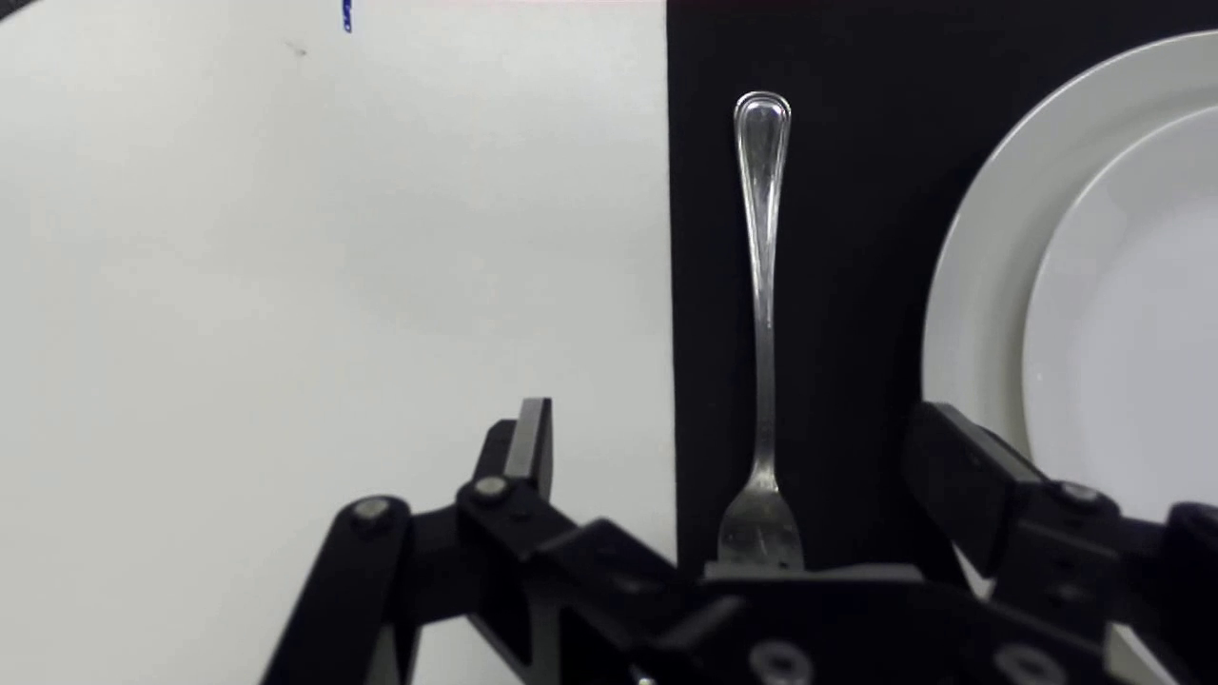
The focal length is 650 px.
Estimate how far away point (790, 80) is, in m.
0.21
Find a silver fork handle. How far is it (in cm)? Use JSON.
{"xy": [763, 110], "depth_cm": 21.0}
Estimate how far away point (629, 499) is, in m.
0.19
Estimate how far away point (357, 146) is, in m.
0.20
